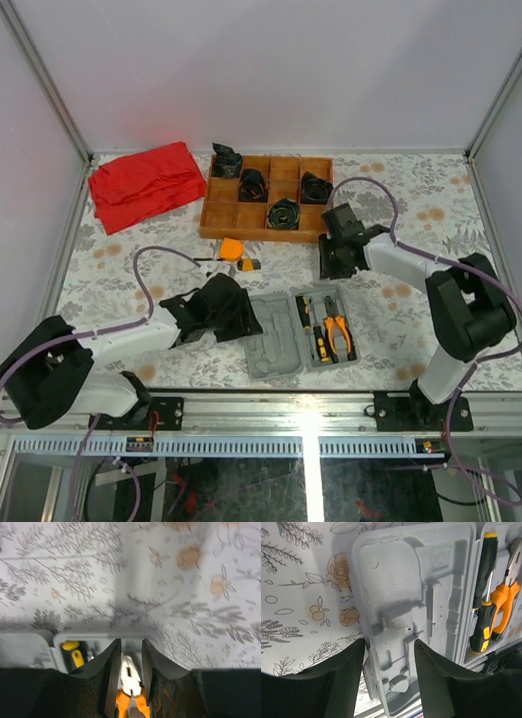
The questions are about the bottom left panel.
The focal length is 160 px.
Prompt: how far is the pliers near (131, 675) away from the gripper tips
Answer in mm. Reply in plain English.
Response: The pliers near (131, 675) is 57mm away.

